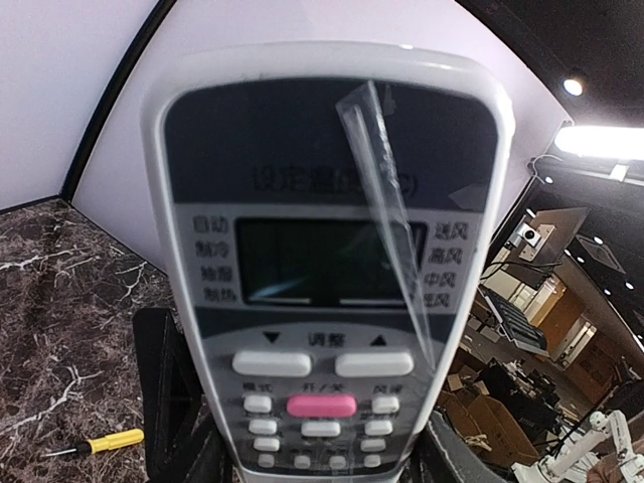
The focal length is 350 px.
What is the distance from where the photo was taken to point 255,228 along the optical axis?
5.3cm

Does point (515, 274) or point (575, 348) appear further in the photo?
point (575, 348)

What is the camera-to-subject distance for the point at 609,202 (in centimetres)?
52.7

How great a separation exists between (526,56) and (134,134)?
2.835 metres

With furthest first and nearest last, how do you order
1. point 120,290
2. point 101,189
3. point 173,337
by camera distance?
1. point 101,189
2. point 120,290
3. point 173,337

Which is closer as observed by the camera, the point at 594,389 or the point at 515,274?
the point at 515,274

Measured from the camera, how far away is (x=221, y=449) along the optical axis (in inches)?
3.19

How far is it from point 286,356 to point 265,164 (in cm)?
3.5

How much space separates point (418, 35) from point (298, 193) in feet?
2.704

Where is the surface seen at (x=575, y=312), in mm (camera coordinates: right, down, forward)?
(4460, 1186, 4634)

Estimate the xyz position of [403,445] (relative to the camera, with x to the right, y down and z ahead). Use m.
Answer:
(0.023, 0.052, 0.076)

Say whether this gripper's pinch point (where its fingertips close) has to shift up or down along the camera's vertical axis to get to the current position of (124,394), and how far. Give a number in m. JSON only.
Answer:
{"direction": "down", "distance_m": 0.165}

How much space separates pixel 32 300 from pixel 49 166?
0.396 metres

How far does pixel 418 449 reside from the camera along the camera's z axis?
0.262ft

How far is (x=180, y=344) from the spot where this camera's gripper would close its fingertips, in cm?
8.4

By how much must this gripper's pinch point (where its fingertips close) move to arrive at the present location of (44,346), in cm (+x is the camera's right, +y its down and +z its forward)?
(-39.0, 9.6, 28.5)

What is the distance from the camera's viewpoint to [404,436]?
0.074 meters

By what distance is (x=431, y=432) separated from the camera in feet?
0.244

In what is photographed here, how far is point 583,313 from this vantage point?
4.579 m

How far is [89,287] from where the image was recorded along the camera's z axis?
546 millimetres

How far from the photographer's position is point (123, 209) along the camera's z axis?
0.796 m

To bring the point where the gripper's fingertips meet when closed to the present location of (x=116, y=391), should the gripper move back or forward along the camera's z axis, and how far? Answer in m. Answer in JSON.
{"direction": "forward", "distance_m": 0.315}

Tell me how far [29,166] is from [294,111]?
2.721ft

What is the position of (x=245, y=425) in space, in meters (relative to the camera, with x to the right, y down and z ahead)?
(-0.016, 0.043, 0.073)

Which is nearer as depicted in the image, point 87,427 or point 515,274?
point 87,427

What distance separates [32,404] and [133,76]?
74.8cm

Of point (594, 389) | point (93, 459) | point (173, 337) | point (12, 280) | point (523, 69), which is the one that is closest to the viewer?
point (173, 337)
